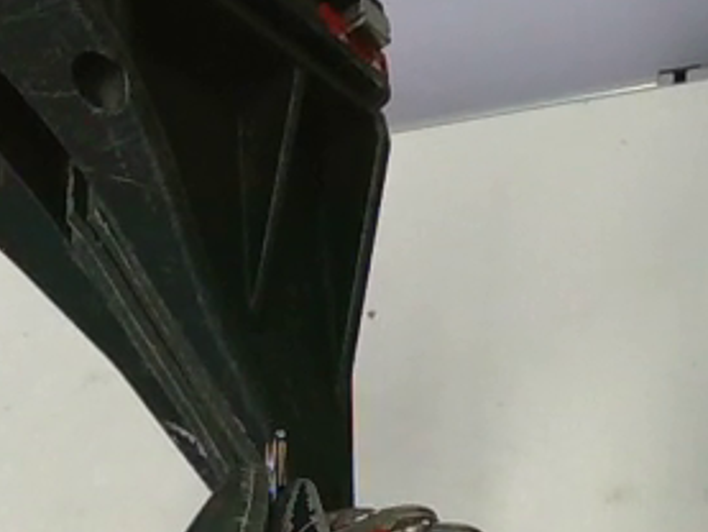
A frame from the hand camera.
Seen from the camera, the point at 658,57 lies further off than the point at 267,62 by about 603 mm.
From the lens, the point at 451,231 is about 700 mm away.
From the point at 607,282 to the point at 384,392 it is 148 mm.
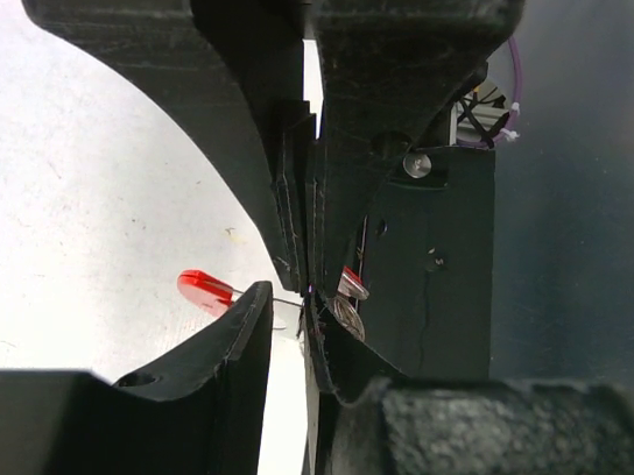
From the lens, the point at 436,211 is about 486 mm away.
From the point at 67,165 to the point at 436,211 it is 389 mm.
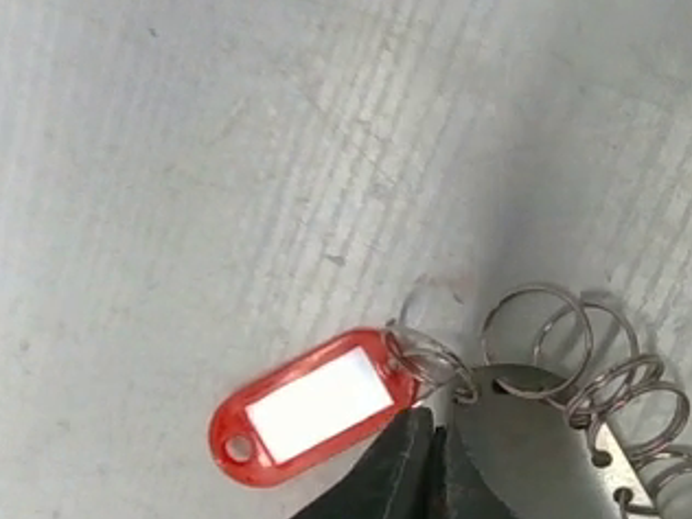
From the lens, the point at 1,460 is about 210 mm away.
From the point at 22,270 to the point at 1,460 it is 48 mm.
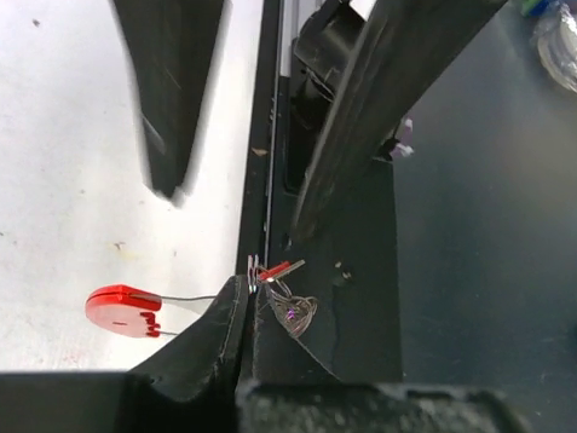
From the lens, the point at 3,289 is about 373 mm away.
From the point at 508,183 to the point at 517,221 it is 50 mm.
